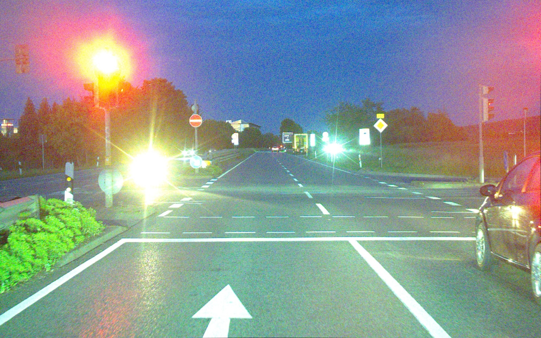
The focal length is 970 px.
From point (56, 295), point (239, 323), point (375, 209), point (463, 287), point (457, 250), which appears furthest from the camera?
point (375, 209)

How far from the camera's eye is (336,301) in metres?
9.32

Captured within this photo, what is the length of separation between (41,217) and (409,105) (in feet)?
145

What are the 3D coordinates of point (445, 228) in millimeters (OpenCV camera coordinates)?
(3229, 1141, 17657)

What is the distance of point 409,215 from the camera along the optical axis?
20724 mm

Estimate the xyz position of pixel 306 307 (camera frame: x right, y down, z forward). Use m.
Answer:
(0.36, 1.32, 9.07)

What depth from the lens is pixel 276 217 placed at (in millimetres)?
20336

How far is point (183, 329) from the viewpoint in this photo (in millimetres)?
7805

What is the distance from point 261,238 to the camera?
15.5 metres

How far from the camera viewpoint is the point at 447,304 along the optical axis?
9.21m

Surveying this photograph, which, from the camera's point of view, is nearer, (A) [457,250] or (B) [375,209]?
(A) [457,250]

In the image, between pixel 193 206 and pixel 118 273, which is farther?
pixel 193 206

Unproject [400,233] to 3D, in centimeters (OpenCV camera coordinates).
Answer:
(225, 116, 1643)

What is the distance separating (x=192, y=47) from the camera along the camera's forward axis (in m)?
45.1

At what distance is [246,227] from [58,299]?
8.34 metres

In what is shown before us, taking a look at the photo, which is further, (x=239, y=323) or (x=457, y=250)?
(x=457, y=250)

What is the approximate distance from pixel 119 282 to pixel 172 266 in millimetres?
1566

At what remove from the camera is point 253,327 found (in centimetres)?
798

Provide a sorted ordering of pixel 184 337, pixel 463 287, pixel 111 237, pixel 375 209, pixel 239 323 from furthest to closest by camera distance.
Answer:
pixel 375 209
pixel 111 237
pixel 463 287
pixel 239 323
pixel 184 337

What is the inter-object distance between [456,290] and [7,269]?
464 cm

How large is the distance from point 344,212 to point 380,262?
362 inches

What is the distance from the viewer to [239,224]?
18.3 metres

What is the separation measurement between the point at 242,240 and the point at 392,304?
620 centimetres
